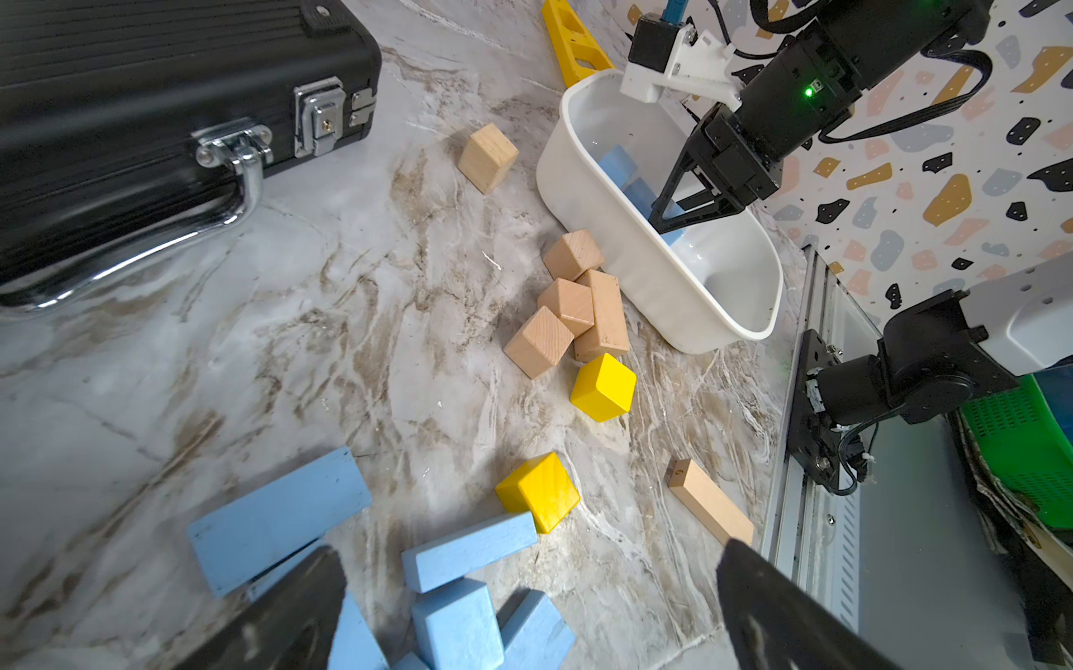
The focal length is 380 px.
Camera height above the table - 21.1 centimetres
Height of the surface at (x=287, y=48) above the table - 6.2 centimetres
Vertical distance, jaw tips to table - 11.7 centimetres
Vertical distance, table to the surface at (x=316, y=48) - 6.3 centimetres
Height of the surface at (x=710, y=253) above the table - 1.7 centimetres
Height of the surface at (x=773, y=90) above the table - 15.1 centimetres
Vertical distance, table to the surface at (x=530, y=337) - 2.8 centimetres
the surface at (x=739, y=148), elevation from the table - 12.4 centimetres
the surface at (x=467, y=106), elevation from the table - 0.0 centimetres
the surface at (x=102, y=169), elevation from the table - 4.6 centimetres
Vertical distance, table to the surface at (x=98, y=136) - 5.7 centimetres
